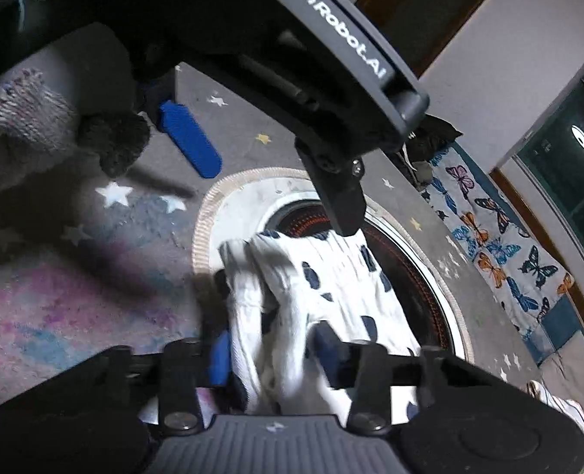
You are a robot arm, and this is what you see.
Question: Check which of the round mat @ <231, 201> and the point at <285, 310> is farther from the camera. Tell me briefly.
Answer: The round mat @ <231, 201> is farther.

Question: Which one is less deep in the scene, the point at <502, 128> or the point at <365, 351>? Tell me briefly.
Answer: The closer one is the point at <365, 351>.

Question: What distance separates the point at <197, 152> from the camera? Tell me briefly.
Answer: The depth is 0.176 metres.

